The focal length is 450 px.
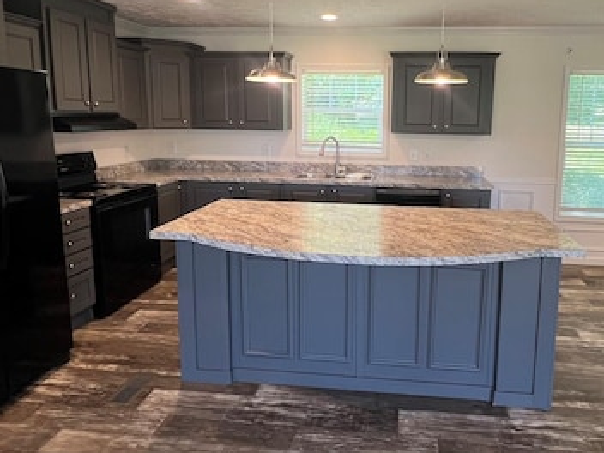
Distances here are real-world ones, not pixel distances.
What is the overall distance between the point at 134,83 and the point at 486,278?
12.7ft

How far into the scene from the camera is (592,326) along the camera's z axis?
3.29m

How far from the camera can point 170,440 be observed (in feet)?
8.15

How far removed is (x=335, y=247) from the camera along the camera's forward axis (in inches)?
89.5

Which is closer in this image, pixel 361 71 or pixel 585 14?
pixel 585 14

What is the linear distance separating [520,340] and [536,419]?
0.42 metres

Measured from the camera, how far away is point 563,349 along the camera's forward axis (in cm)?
302

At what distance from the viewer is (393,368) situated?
2666mm

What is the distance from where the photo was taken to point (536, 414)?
2440 millimetres

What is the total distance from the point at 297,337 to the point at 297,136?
295 centimetres

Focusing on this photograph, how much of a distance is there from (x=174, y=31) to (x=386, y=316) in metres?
4.27

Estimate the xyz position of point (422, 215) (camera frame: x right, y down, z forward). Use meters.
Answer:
(0.81, -0.08, 2.90)

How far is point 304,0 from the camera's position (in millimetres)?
3499

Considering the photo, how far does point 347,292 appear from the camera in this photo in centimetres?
262

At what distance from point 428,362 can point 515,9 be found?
9.80 ft

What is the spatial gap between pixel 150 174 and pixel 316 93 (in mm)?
2041

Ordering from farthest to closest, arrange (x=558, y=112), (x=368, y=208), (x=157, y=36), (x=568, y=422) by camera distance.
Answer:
(x=157, y=36) → (x=558, y=112) → (x=368, y=208) → (x=568, y=422)

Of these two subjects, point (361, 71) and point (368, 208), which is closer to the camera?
point (368, 208)

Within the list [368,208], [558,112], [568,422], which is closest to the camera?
[568,422]

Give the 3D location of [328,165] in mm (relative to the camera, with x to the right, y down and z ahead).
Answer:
(334, -718, 5099)

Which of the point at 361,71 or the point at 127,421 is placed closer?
the point at 127,421

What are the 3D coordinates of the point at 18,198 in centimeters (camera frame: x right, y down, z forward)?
(-150, -18, 271)

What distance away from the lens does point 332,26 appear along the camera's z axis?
463cm
